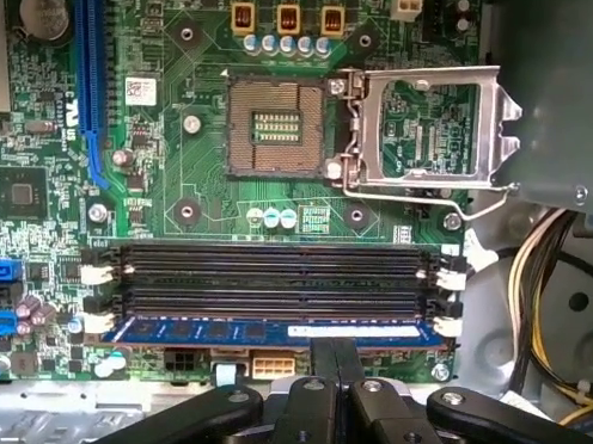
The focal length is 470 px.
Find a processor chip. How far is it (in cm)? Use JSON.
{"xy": [275, 113], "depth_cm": 20.3}
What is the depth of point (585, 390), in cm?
20.7
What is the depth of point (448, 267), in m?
0.20
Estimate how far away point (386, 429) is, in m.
0.09
